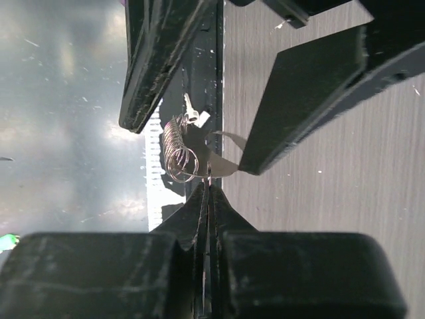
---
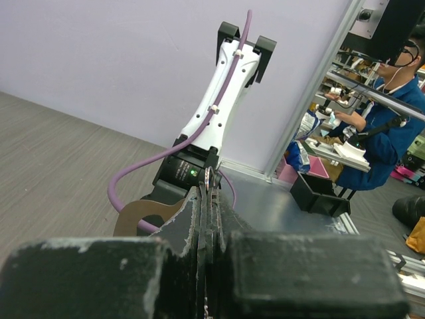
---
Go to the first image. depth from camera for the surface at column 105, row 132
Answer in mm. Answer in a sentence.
The surface at column 105, row 132 sits 458 millimeters from the camera.
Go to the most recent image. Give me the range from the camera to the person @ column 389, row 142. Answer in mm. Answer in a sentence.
The estimated depth of the person @ column 389, row 142 from the camera is 1344 millimeters.
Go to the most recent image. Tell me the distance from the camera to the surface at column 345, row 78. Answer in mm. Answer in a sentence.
Measured from the camera, the surface at column 345, row 78 is 912 millimeters away.
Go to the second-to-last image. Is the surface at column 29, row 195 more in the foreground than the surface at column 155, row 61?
Nope
